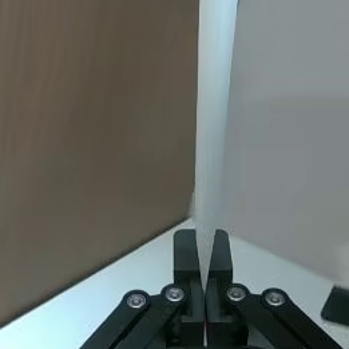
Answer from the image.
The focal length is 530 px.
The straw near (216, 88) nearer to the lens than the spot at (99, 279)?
Yep.
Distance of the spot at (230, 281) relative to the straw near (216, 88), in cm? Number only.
6.0
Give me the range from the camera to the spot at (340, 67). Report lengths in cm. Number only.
68.6
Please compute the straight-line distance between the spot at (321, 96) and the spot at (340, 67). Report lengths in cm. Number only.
4.7
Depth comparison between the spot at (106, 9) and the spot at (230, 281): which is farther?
spot at (106, 9)
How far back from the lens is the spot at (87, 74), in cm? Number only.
51.0
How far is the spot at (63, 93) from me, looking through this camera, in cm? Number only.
49.2
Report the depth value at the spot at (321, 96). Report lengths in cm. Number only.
71.1
